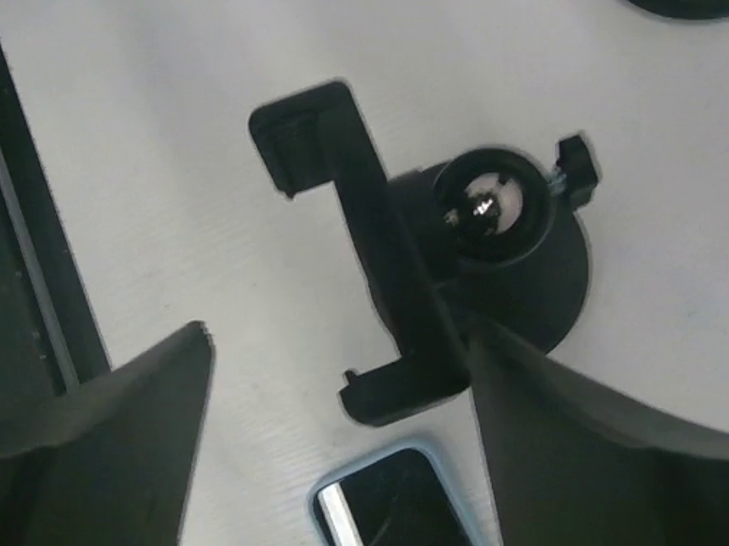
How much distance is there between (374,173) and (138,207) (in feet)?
0.843

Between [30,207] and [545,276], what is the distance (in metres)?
0.312

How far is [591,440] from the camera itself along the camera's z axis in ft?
0.254

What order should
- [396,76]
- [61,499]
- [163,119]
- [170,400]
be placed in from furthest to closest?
1. [163,119]
2. [396,76]
3. [170,400]
4. [61,499]

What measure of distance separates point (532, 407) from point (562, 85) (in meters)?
0.245

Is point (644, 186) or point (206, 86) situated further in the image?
point (206, 86)

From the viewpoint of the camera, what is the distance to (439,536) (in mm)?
279

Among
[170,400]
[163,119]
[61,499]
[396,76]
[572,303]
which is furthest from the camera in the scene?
[163,119]

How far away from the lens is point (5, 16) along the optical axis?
362 mm

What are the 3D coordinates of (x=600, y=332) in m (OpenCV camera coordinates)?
(0.118, 0.030, 0.285)

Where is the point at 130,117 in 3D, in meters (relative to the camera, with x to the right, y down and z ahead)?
(-0.145, -0.097, 0.339)

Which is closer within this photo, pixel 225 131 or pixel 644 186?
pixel 644 186

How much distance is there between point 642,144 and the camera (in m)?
0.289

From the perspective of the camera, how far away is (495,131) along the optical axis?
0.302m

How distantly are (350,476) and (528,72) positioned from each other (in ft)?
0.764

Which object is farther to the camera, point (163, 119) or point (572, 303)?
point (163, 119)

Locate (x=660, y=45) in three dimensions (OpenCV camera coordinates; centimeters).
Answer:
(15.3, -11.8, 29.2)

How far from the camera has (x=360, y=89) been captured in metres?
0.316

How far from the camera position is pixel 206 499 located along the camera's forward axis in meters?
0.310

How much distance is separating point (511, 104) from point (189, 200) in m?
0.190

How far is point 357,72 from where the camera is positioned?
31.7 centimetres

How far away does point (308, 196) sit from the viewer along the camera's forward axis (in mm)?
316

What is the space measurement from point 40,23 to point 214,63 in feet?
0.430
